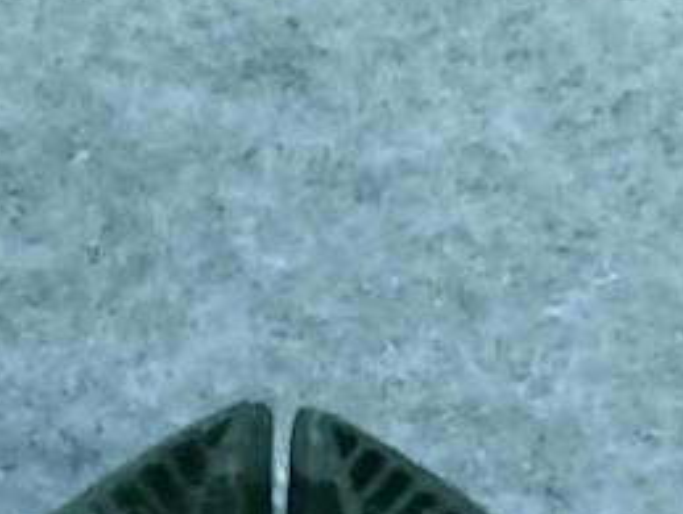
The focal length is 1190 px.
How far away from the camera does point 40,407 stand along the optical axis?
160 millimetres

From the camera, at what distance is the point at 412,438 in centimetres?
15.5

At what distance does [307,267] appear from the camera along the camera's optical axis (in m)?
0.163

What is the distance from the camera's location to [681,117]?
16.5 cm

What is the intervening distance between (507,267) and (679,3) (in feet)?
0.155

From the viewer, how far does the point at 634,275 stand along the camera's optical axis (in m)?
0.159

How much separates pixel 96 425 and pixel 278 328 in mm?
27

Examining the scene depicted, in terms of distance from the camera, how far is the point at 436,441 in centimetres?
15.5

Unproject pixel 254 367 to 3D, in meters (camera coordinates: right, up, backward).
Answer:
(-0.012, -0.015, -0.159)

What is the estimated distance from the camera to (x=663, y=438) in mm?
153

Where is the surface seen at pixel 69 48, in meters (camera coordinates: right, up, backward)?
(-0.040, 0.031, -0.175)

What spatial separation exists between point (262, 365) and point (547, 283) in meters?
0.040

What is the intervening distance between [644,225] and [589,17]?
0.033 m

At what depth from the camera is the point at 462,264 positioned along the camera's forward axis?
0.529 feet

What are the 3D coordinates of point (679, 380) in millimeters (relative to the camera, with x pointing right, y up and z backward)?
(44, -16, -155)

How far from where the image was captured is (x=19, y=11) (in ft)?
0.584

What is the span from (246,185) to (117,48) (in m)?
0.030

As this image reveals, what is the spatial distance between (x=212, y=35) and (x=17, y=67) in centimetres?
2.9
